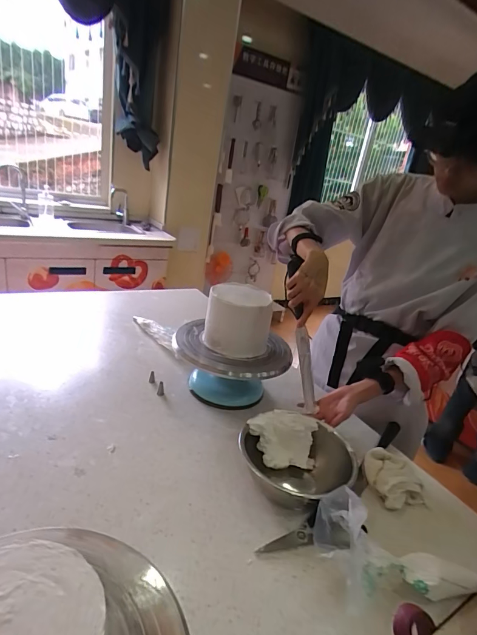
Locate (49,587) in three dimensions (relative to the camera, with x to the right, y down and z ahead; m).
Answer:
(-0.153, 0.218, 0.297)

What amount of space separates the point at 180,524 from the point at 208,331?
1.331ft

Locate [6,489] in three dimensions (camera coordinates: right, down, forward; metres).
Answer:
(-0.373, 0.277, 0.593)

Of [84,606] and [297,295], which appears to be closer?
[84,606]

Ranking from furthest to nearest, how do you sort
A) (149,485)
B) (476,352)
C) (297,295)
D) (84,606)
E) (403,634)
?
(476,352) → (297,295) → (149,485) → (84,606) → (403,634)

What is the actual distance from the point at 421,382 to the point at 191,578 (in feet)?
2.081

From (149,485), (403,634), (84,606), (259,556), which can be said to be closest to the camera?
(403,634)

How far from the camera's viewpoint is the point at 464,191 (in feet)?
2.368

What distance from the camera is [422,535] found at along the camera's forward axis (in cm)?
63.8

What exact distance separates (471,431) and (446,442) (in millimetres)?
152

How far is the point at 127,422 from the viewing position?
0.777 meters

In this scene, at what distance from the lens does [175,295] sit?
145.5 cm

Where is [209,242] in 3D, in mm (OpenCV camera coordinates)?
(-223, -580, 2848)

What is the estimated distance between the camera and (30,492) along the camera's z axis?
59.4 centimetres

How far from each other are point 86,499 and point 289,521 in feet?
1.113

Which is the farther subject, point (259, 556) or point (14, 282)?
point (14, 282)

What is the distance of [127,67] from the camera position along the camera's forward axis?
162.9cm

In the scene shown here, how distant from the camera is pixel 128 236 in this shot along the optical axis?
2117 millimetres

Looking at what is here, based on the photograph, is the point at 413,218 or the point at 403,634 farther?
the point at 413,218

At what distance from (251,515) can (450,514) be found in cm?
38.1

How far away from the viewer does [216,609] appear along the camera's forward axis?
1.595 feet

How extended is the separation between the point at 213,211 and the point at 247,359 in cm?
209.8

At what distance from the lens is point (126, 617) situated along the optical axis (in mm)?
342
